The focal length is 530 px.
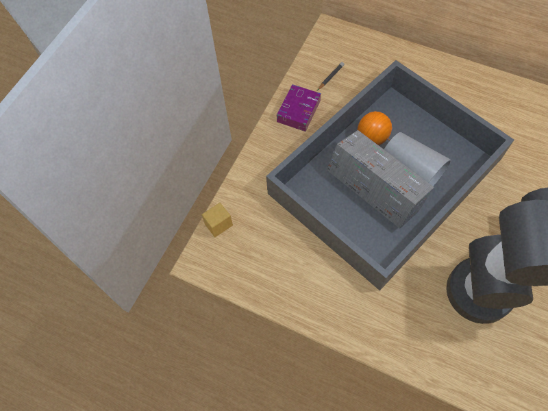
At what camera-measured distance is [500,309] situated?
0.95 metres

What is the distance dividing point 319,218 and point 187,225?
1057 mm

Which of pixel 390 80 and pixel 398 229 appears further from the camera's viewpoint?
pixel 390 80

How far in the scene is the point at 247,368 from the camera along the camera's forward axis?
68.61 inches

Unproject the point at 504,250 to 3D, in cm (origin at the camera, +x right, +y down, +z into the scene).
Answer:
(33.9, 6.6, 78.5)

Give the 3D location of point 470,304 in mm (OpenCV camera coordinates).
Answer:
(354, 178, 960)

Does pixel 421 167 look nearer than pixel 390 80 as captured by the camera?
Yes

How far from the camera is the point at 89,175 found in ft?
4.25

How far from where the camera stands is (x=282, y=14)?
2.43m

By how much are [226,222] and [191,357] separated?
870mm

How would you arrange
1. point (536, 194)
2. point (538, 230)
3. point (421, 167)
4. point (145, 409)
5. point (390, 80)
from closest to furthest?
point (538, 230)
point (536, 194)
point (421, 167)
point (390, 80)
point (145, 409)

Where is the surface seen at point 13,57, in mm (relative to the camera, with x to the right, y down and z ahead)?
(-1153, -653, 2364)

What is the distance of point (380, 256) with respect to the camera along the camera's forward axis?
1040mm

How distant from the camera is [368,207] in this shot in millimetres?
1087

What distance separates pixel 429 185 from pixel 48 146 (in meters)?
0.78

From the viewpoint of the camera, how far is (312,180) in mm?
1119

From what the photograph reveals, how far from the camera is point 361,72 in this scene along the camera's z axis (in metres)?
1.25

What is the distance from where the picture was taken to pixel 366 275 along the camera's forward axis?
101.1 centimetres

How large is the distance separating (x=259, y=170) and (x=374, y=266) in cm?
33.2

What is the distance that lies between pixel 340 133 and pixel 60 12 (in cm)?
121.9

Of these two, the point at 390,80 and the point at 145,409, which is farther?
the point at 145,409

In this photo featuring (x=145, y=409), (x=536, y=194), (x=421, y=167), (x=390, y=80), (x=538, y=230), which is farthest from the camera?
(x=145, y=409)

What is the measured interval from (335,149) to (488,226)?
341 mm
